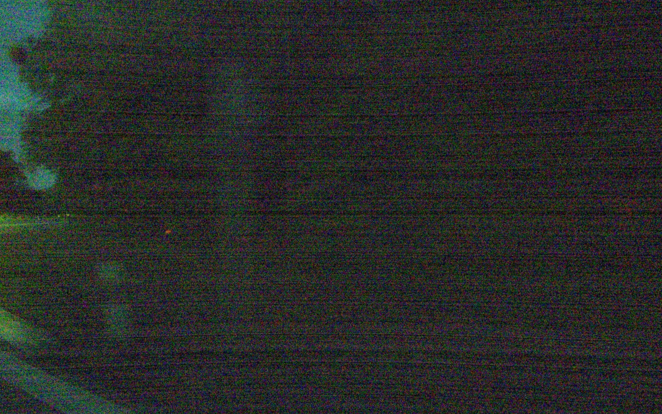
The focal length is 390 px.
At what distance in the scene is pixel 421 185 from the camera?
6.68m

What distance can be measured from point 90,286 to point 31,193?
253 ft

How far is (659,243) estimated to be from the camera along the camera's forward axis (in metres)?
5.24

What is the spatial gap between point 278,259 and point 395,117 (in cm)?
343

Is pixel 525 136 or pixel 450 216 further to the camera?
pixel 450 216

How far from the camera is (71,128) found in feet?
42.4

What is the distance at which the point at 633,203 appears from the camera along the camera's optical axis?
5.06m

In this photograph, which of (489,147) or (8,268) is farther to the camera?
(8,268)

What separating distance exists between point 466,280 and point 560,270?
1.26 m

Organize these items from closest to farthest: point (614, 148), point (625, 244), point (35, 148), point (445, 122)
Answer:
point (614, 148), point (625, 244), point (445, 122), point (35, 148)

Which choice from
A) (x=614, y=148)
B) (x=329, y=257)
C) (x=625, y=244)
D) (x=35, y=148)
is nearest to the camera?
(x=614, y=148)

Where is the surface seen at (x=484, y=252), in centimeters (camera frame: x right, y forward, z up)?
(227, 592, -65)

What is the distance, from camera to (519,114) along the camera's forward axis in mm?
5630

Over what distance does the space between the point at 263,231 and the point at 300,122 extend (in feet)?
7.82

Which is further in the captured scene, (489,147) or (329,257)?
(329,257)

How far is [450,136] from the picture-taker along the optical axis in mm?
6204

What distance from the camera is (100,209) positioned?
44.3 feet

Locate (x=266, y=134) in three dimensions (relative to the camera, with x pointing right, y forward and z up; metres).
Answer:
(-1.48, 8.90, 1.59)

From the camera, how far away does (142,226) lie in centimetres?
1241

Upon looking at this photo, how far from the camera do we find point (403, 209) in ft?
21.2

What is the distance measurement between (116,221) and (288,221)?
7.85 m

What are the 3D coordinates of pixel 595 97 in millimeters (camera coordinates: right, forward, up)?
(3569, 5471, 1421)

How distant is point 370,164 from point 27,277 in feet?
27.1
